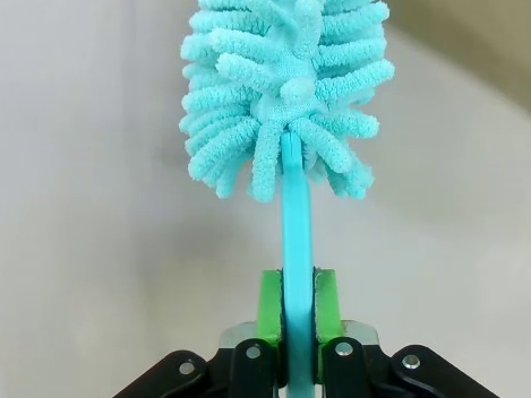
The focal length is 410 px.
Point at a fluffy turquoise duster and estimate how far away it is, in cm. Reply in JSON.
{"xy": [284, 48], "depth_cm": 11.7}
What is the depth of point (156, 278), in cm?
23.9
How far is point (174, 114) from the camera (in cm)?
23.8
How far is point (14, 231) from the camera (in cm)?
21.7
